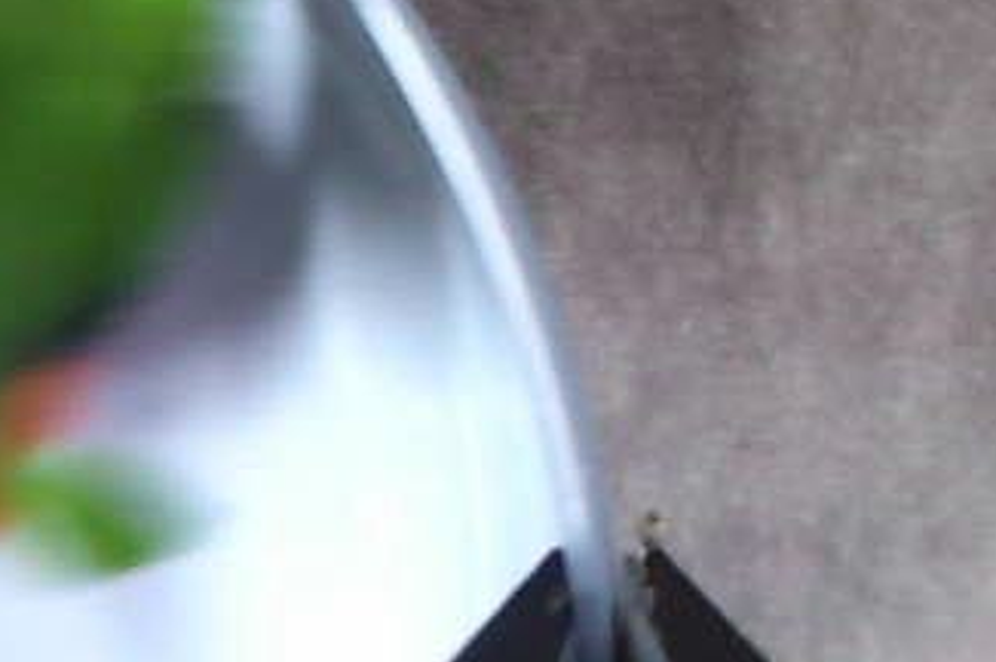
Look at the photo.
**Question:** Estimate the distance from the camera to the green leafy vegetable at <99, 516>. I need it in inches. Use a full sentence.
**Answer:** In camera coordinates, the green leafy vegetable at <99, 516> has a depth of 6.9 inches.

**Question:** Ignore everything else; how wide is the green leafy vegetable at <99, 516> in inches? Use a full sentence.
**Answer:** Width-wise, the green leafy vegetable at <99, 516> comes in at 0.7 inches.

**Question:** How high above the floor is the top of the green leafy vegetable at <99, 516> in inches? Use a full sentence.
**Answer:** Measured up from the floor, the highest point of the green leafy vegetable at <99, 516> is at 3.4 inches.

